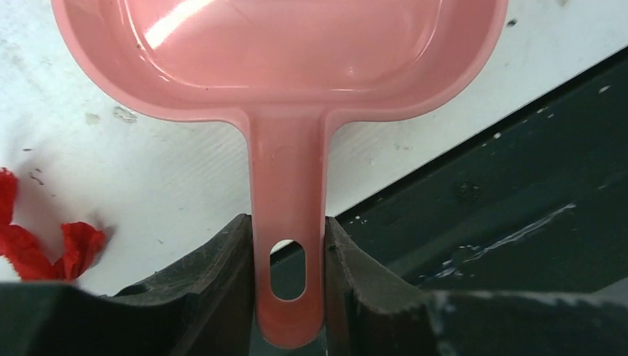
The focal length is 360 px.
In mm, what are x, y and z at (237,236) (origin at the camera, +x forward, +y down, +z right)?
(112, 18, -24)

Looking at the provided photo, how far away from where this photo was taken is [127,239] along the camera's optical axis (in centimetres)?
20.3

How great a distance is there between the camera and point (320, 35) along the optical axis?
0.137m

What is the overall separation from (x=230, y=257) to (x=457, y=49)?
4.11 inches

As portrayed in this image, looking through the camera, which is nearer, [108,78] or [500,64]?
[108,78]

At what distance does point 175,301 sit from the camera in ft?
0.195

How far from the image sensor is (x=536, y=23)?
179mm

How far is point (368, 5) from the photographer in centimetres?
13.6

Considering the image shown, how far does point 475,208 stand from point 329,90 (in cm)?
12.3

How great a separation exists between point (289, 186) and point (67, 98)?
13.3 centimetres

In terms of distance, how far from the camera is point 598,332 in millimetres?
31

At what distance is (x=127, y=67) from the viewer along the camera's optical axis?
0.123 meters

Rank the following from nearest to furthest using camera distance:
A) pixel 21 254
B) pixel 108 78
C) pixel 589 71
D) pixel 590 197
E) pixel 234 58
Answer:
pixel 108 78 < pixel 234 58 < pixel 21 254 < pixel 589 71 < pixel 590 197

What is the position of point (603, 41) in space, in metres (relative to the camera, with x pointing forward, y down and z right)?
(0.185, -0.068, 0.144)

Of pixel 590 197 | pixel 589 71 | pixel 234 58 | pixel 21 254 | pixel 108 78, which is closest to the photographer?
pixel 108 78

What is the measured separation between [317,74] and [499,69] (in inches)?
4.09

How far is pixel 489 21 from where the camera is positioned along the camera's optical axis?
0.390 feet

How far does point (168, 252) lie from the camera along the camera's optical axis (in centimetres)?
20.8

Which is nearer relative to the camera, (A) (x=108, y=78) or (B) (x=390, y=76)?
(A) (x=108, y=78)

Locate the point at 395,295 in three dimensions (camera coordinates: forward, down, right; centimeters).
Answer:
(7.1, 2.3, 1.6)

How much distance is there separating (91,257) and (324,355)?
0.512ft

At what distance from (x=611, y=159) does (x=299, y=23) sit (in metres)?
0.191

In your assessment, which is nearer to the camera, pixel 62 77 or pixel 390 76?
pixel 390 76
